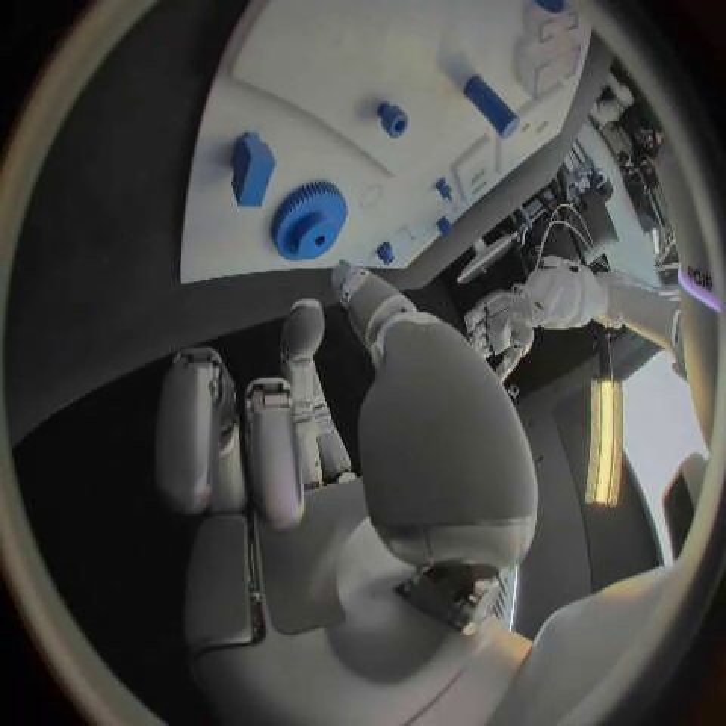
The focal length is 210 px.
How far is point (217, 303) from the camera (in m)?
0.165
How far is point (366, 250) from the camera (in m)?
0.248
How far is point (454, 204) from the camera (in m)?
0.263
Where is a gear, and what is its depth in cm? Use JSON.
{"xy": [309, 220], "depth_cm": 12.4}
